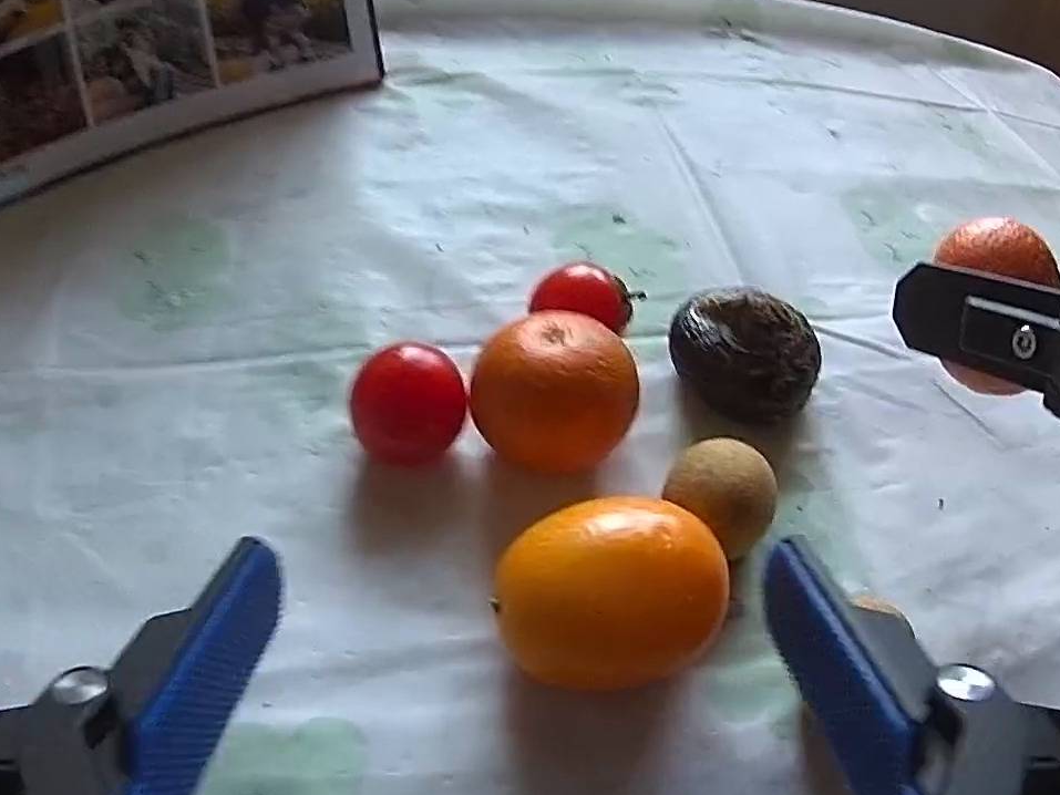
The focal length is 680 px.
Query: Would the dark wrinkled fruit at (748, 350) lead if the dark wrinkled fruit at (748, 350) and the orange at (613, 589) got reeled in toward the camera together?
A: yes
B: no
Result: B
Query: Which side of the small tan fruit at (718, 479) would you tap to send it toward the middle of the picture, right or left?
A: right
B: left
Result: A
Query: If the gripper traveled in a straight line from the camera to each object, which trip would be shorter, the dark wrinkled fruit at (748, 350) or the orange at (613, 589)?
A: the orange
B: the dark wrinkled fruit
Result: A
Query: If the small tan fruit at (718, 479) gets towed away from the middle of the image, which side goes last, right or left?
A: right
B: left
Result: B
